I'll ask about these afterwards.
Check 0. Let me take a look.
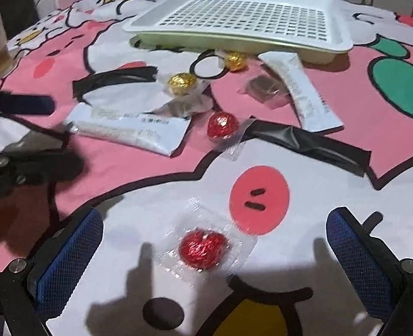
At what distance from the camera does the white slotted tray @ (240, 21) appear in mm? 363 mm
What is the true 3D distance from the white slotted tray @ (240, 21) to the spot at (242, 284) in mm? 364 mm
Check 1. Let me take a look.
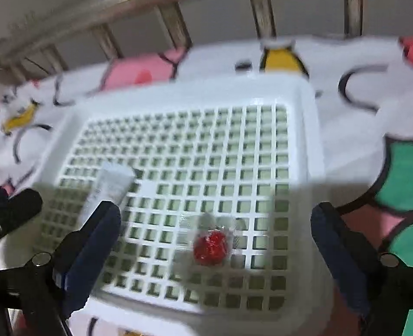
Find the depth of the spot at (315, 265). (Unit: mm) 154 mm
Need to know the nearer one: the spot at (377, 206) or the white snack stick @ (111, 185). the spot at (377, 206)
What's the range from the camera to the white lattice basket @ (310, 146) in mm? 204 mm
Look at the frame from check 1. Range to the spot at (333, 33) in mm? 344 mm
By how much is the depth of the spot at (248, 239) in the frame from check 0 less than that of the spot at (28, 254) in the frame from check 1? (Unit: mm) 77 mm
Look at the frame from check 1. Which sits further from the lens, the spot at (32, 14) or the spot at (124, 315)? the spot at (32, 14)
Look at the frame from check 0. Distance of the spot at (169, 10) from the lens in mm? 413 mm
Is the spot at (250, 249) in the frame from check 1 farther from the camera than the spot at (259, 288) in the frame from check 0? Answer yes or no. yes
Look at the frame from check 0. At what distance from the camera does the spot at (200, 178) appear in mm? 199 mm
